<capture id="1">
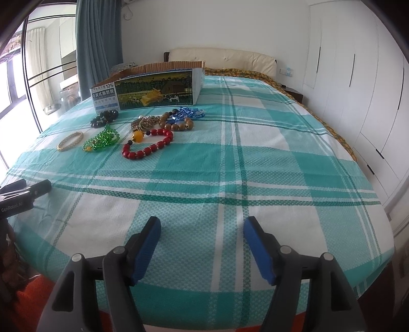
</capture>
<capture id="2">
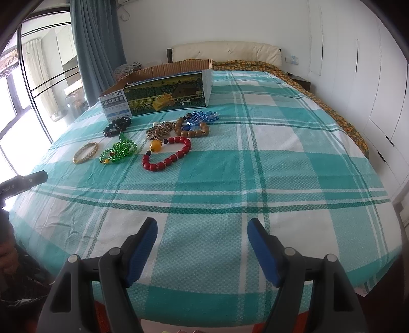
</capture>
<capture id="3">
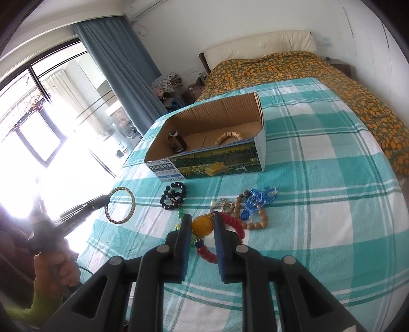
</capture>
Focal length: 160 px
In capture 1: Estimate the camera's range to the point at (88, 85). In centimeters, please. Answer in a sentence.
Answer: The point at (88, 85) sits about 125.3 cm away.
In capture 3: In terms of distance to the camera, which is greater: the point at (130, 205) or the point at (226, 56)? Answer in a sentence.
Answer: The more distant is the point at (226, 56).
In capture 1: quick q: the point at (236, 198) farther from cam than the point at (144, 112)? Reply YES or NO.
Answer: NO
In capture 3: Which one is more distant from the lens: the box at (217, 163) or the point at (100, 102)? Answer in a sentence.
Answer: The point at (100, 102) sits farther back.
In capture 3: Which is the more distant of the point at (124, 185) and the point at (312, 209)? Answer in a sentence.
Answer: The point at (124, 185) is deeper.
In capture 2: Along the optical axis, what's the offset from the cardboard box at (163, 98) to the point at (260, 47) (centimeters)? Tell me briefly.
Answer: 128.7 cm behind.
